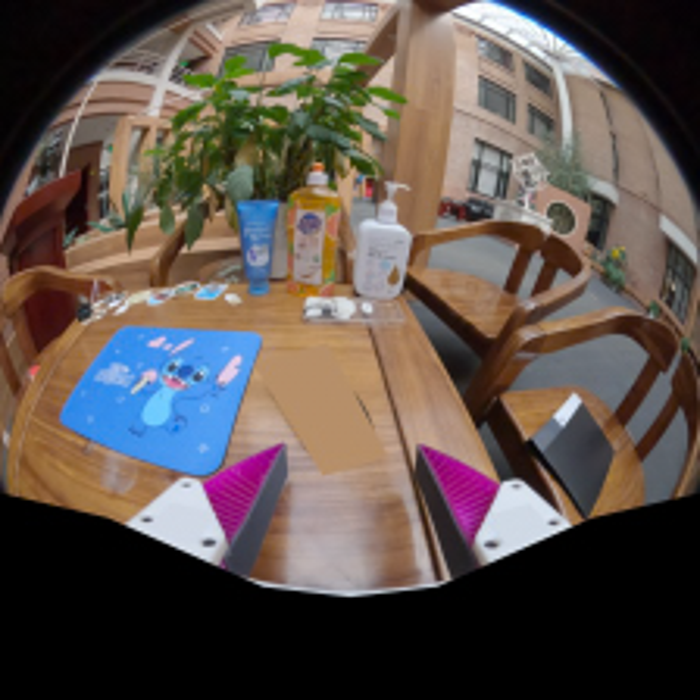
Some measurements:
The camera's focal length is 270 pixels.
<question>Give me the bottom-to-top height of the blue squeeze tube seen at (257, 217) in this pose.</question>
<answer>Around 6.0 in</answer>
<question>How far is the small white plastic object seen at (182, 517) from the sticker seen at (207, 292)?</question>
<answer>Around 17.8 in</answer>
